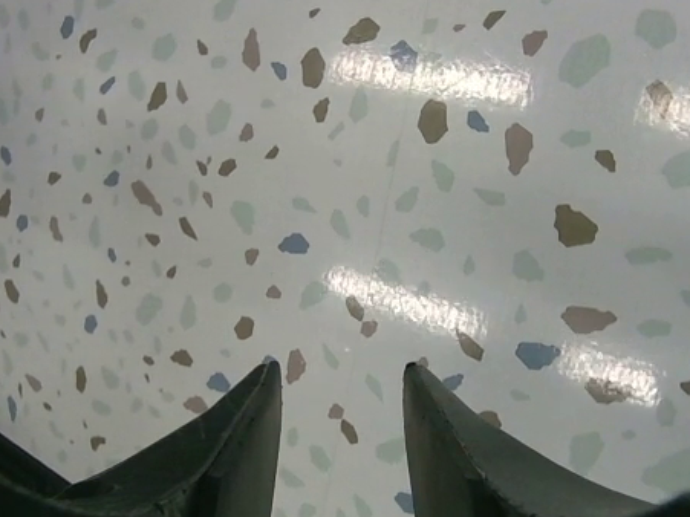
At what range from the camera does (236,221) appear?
1.113 ft

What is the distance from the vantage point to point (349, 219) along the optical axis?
11.85 inches

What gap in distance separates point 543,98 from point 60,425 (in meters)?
0.407

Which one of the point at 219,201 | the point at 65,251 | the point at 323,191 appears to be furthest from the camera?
the point at 65,251

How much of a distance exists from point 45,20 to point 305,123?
0.736 ft

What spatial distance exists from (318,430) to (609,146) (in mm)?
199

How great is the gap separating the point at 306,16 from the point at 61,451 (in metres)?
0.364

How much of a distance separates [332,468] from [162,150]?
210 millimetres

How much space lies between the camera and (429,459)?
104 mm

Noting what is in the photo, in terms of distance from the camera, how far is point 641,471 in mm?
239

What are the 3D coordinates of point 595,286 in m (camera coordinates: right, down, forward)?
(0.102, 0.012, 0.244)

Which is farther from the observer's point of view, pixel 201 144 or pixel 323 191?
pixel 201 144

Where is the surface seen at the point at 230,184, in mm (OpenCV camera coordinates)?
(-64, -41, 339)

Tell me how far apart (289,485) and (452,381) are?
12.3 centimetres

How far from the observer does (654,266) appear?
9.14 inches

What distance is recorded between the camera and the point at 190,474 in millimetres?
78

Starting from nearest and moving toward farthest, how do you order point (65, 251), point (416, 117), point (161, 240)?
point (416, 117), point (161, 240), point (65, 251)

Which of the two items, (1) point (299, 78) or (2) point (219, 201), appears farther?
(2) point (219, 201)

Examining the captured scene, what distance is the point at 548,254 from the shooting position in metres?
0.253

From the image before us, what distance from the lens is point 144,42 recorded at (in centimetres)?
36.4

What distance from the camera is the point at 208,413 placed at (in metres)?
0.107

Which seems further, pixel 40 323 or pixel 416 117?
pixel 40 323

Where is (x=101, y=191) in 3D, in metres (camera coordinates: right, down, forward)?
(-0.159, -0.043, 0.397)
